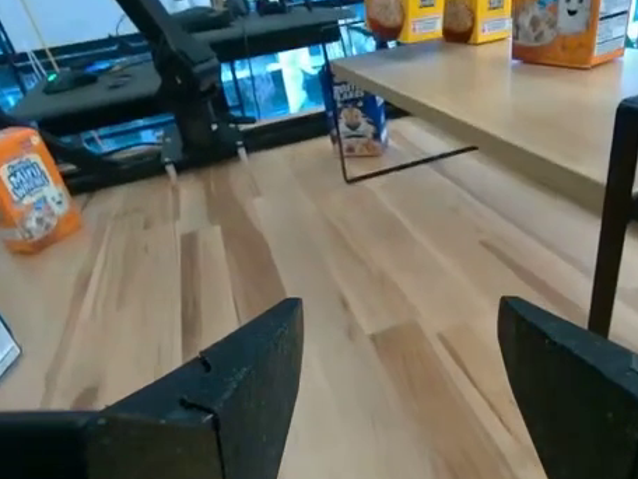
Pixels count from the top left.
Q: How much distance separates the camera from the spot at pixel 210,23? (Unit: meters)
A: roughly 1.086 m
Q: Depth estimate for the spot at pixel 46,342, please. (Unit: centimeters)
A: roughly 39.8 cm
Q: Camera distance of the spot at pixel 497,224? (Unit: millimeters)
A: roughly 426 mm
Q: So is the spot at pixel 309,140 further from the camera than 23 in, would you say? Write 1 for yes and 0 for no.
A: 1
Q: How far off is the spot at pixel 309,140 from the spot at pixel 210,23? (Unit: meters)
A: roughly 0.546 m
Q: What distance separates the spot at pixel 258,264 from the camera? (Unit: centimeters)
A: roughly 44.4 cm
